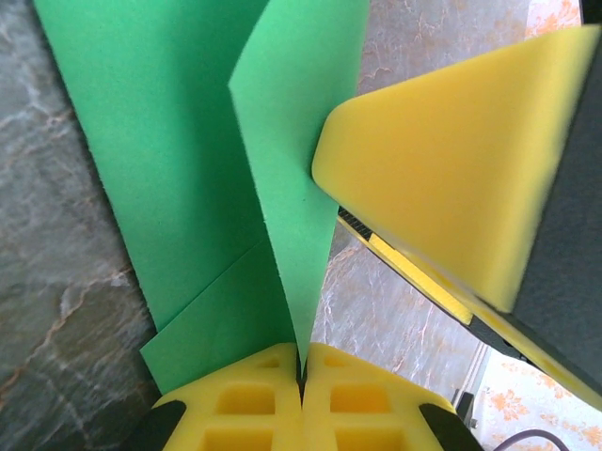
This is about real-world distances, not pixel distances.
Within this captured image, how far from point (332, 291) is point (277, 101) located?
7.4 cm

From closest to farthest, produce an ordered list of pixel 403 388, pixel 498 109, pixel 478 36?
pixel 498 109 → pixel 403 388 → pixel 478 36

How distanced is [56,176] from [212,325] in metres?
0.04

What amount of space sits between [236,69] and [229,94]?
1.1cm

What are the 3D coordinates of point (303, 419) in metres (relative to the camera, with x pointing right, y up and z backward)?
(0.001, -0.031, -0.059)

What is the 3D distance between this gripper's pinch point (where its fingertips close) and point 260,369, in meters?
0.02

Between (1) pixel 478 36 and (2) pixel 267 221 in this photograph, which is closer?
(2) pixel 267 221

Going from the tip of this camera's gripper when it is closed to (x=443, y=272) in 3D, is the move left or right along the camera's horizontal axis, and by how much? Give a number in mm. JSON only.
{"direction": "right", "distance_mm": 18}

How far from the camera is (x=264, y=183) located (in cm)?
6.3

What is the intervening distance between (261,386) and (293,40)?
62mm

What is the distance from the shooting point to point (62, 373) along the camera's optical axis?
54mm

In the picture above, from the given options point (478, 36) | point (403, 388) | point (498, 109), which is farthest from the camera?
point (478, 36)

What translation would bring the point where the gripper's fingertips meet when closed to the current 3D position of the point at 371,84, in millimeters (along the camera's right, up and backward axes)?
(24, 82, -30)

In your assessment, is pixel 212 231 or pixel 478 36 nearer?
pixel 212 231

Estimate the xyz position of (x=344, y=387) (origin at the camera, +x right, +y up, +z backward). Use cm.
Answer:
(0.9, -3.1, -7.0)

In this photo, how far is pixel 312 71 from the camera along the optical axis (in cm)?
6.5

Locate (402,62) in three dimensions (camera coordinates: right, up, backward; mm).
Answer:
(41, 63, -142)

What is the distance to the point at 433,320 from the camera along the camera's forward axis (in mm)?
240

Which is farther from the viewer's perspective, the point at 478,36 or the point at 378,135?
the point at 478,36

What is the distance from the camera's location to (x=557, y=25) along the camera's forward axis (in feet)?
1.52

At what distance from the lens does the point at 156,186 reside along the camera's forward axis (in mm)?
60

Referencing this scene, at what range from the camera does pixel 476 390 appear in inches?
19.00

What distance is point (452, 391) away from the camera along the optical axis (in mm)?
346

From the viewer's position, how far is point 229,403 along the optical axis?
0.229 ft

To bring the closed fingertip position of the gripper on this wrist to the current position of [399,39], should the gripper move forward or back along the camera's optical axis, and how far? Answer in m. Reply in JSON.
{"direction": "forward", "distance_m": 0.044}

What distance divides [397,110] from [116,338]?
0.06m
